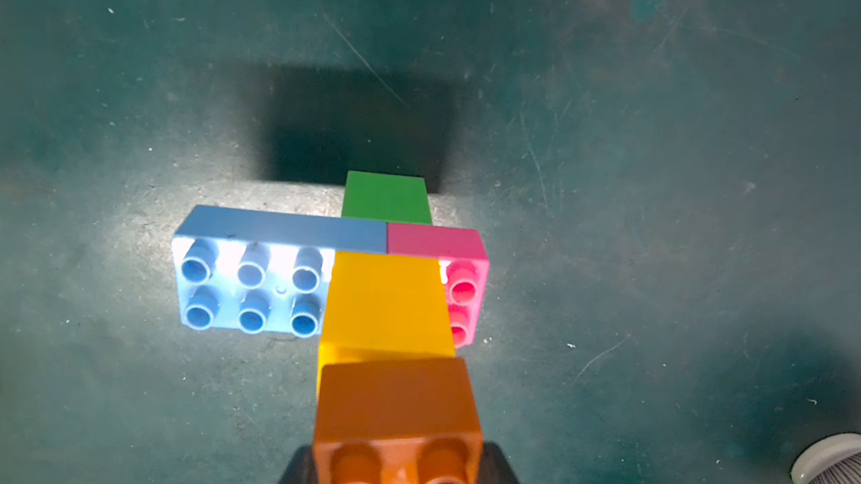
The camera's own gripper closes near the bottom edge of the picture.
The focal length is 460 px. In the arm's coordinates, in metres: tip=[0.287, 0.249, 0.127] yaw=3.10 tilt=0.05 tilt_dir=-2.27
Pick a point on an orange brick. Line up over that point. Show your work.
Orange brick: at (399, 440)
Spot straight below the gripper: (385, 476)
Gap right in the picture ≈ 0.002 m
Gap up in the picture ≈ 0.015 m
Picture right, in the arm's axes = (cos(yaw), sin(yaw)) = (cos(3.10), sin(3.10)) = (-0.999, 0.042)
Picture up, in the arm's axes = (-sin(yaw), cos(yaw)) = (-0.042, -0.999)
Move = gap right * picture right + gap up * picture up = 0.002 * (-0.999, 0.042) + 0.015 * (-0.042, -0.999) = (-0.003, -0.015) m
Target = tip + move = (0.287, 0.249) + (-0.003, -0.015) = (0.284, 0.234) m
Length of the move = sqrt((-0.003)^2 + (-0.015)^2) = 0.015 m
Lined up before the move (within 0.02 m)? 0.015 < 0.02, so yes
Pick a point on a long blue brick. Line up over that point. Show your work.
Long blue brick: at (253, 260)
Spot straight below the gripper: (385, 476)
Gap right in the picture ≈ -0.038 m
Gap up in the picture ≈ 0.017 m
Picture right, in the arm's axes = (cos(yaw), sin(yaw)) = (cos(3.10), sin(3.10)) = (-0.999, 0.042)
Picture up, in the arm's axes = (-sin(yaw), cos(yaw)) = (-0.042, -0.999)
Move = gap right * picture right + gap up * picture up = -0.038 * (-0.999, 0.042) + 0.017 * (-0.042, -0.999) = (0.037, -0.019) m
Target = tip + move = (0.287, 0.249) + (0.037, -0.019) = (0.324, 0.230) m
Length of the move = sqrt(0.037^2 + (-0.019)^2) = 0.042 m
Lined up before the move (within 0.02 m)? 0.042 >= 0.02, so no
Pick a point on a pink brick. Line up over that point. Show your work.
Pink brick: at (454, 246)
Spot straight below the gripper: (385, 476)
Gap right in the picture ≈ 0.022 m
Gap up in the picture ≈ 0.018 m
Picture right, in the arm's axes = (cos(yaw), sin(yaw)) = (cos(3.10), sin(3.10)) = (-0.999, 0.042)
Picture up, in the arm's axes = (-sin(yaw), cos(yaw)) = (-0.042, -0.999)
Move = gap right * picture right + gap up * picture up = 0.022 * (-0.999, 0.042) + 0.018 * (-0.042, -0.999) = (-0.023, -0.017) m
Target = tip + move = (0.287, 0.249) + (-0.023, -0.017) = (0.264, 0.232) m
Length of the move = sqrt((-0.023)^2 + (-0.017)^2) = 0.029 m
Lined up before the move (within 0.02 m)? 0.029 >= 0.02, so no
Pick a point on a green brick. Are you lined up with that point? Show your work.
Green brick: at (382, 197)
Spot straight below the gripper: (385, 476)
Gap right in the picture ≈ 0.001 m
Gap up in the picture ≈ 0.021 m
Picture right, in the arm's axes = (cos(yaw), sin(yaw)) = (cos(3.10), sin(3.10)) = (-0.999, 0.042)
Picture up, in the arm's axes = (-sin(yaw), cos(yaw)) = (-0.042, -0.999)
Move = gap right * picture right + gap up * picture up = 0.001 * (-0.999, 0.042) + 0.021 * (-0.042, -0.999) = (-0.002, -0.021) m
Target = tip + move = (0.287, 0.249) + (-0.002, -0.021) = (0.285, 0.228) m
Length of the move = sqrt((-0.002)^2 + (-0.021)^2) = 0.021 m
Lined up (within 0.02 m)? 0.021 >= 0.02, so no
